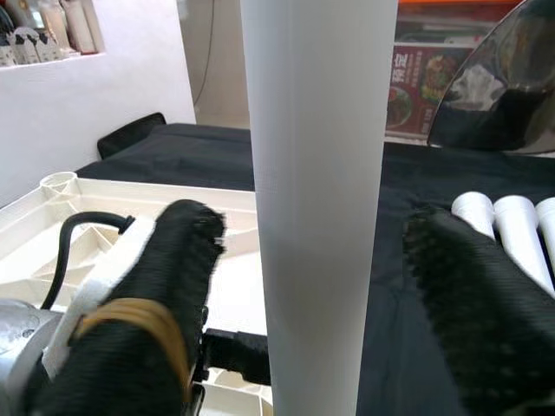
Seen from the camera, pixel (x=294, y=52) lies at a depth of 67 millimeters.
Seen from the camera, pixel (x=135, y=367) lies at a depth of 60 millimeters.
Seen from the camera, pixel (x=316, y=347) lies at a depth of 101 millimeters.
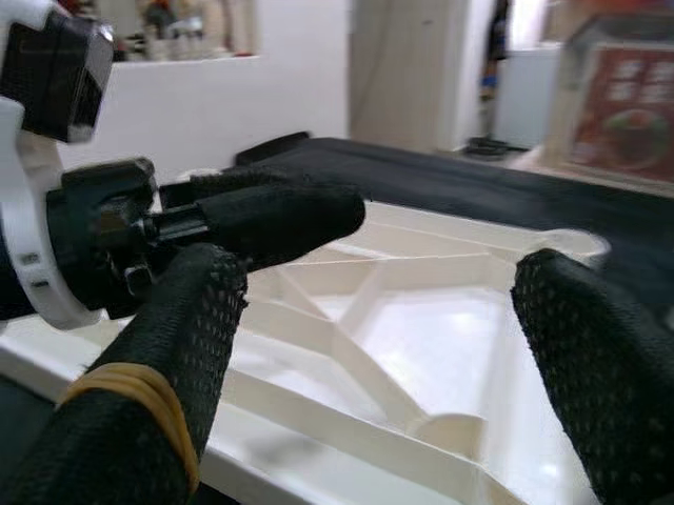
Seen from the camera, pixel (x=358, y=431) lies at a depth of 218 millimeters.
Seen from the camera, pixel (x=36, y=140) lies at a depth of 133 millimeters.
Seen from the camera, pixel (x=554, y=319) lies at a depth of 82 millimeters.
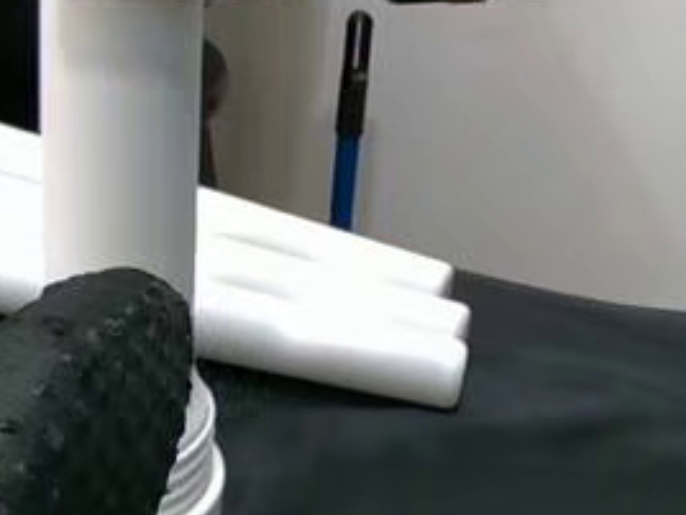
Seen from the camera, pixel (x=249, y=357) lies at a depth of 412 millimeters.
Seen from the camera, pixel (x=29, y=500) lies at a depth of 69 millimeters.
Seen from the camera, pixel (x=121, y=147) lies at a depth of 243 millimeters.
